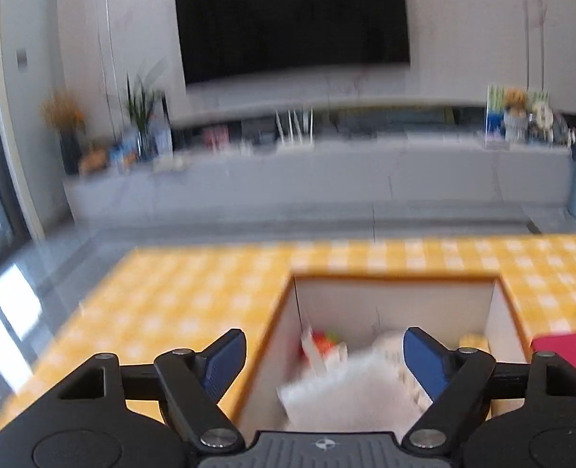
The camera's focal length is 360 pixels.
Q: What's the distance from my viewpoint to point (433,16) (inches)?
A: 58.0
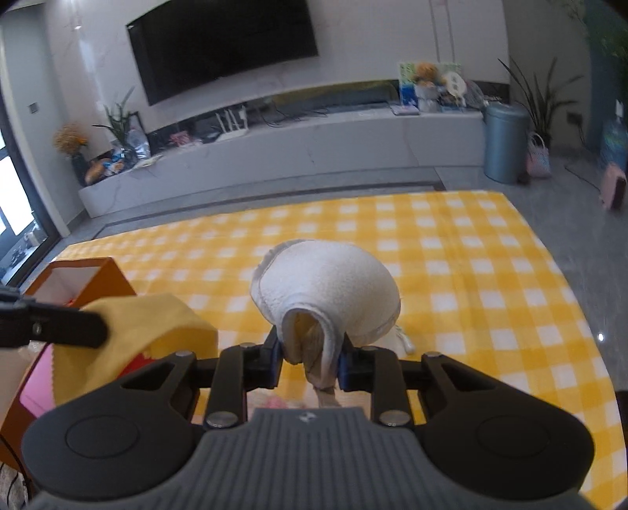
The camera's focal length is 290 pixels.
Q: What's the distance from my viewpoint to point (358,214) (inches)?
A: 18.6
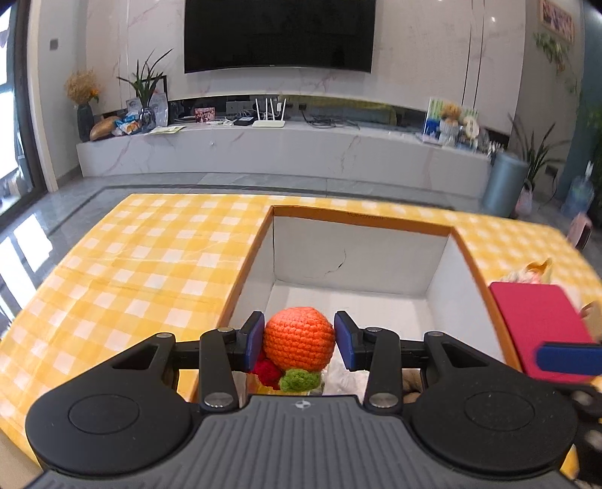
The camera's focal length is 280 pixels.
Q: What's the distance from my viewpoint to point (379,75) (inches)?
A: 59.1
